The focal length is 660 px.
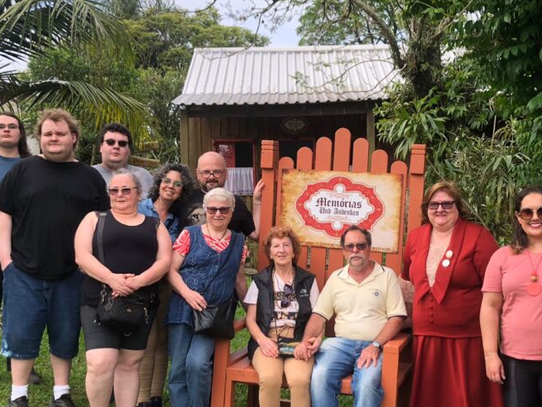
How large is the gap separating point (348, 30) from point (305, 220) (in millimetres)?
9839

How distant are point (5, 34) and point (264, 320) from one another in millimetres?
4867

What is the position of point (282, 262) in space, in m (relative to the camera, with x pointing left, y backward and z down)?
(-0.07, -3.68, 0.33)

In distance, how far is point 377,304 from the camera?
3.56 meters

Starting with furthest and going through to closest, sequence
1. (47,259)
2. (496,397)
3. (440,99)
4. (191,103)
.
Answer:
1. (191,103)
2. (440,99)
3. (47,259)
4. (496,397)

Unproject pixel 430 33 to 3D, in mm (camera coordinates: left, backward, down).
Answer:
(-1743, -7233, -1840)

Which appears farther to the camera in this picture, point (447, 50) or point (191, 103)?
point (191, 103)

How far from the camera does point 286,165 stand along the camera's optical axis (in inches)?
172

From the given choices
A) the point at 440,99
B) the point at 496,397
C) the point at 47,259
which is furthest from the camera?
the point at 440,99

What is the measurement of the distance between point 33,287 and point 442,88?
5.05 m

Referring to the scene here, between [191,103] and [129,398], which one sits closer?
[129,398]

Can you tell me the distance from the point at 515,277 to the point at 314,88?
6651 mm

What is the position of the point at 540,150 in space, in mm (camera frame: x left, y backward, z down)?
(-1630, -3946, -319)

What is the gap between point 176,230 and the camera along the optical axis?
410cm

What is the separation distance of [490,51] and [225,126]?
26.4 ft

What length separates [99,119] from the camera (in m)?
7.55

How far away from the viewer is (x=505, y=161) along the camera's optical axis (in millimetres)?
5503

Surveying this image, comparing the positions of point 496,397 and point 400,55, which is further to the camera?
point 400,55

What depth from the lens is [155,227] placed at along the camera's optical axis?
12.3 ft

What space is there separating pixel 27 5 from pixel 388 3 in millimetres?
3514

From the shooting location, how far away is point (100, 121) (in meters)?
7.65

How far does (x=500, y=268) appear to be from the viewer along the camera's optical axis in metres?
3.06

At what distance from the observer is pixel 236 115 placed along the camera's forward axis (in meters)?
10.2
